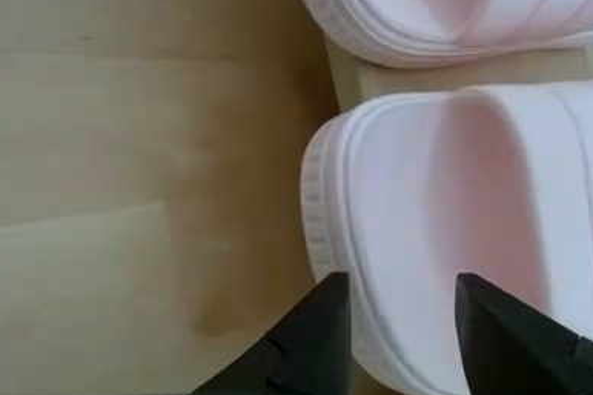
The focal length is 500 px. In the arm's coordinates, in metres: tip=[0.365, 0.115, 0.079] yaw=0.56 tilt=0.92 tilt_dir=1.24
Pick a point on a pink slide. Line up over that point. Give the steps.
Pink slide: at (516, 183)
Spot straight below the gripper: (215, 290)
Error right in the image ≈ 0.047 m
Error up in the image ≈ 0.030 m
Image right, in the arm's axes = (cos(yaw), sin(yaw)) = (cos(0.56), sin(0.56)) = (0.847, 0.531)
Image up, in the arm's axes = (-sin(yaw), cos(yaw)) = (-0.531, 0.847)
Move = error right × image right + error up × image up = 0.047 × (0.847, 0.531) + 0.030 × (-0.531, 0.847) = (0.024, 0.050) m
New position = tip + move = (0.365, 0.115) + (0.024, 0.050) = (0.389, 0.165) m
Distance to move = √(0.024² + 0.050²) = 0.055 m
Lined up already (within 0.02 m)? 0.055 ≥ 0.02, so no
